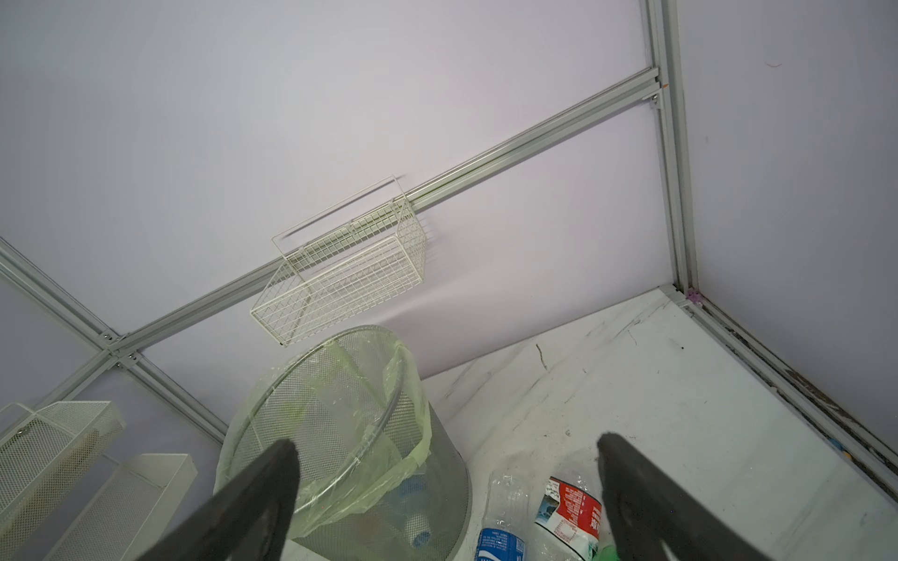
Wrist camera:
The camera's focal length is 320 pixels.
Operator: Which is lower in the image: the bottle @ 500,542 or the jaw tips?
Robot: the bottle @ 500,542
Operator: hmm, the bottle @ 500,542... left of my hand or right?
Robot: right
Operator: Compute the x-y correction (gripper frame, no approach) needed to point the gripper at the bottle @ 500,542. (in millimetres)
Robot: right: 71 / down: 376
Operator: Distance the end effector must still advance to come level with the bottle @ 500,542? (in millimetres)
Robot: 154
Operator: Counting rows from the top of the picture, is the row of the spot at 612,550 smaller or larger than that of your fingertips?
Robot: larger
